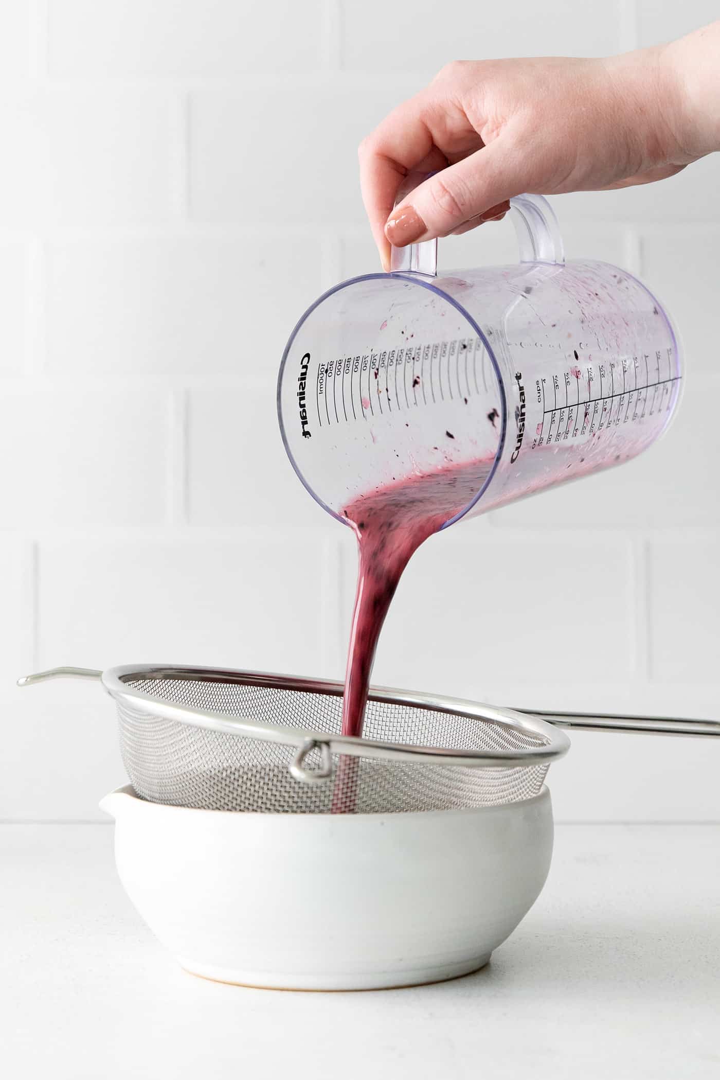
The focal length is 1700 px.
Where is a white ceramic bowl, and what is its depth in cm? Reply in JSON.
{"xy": [330, 890], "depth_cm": 60.9}
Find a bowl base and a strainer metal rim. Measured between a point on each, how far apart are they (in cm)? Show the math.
Bowl base: at (335, 978), depth ≈ 62.9 cm
Strainer metal rim: at (330, 738), depth ≈ 59.0 cm
Gap in the image plane ≈ 9.3 cm
Depth gap = 62.9 - 59.0 = 3.9 cm
Distance = √(gap in the image plane² + depth gap²) = √(9.3² + 3.9²) = 10.1 cm
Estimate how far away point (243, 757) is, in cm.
65.9
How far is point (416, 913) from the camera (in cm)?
61.6
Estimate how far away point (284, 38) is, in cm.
92.5
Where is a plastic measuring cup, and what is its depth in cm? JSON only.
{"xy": [478, 371], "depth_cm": 68.6}
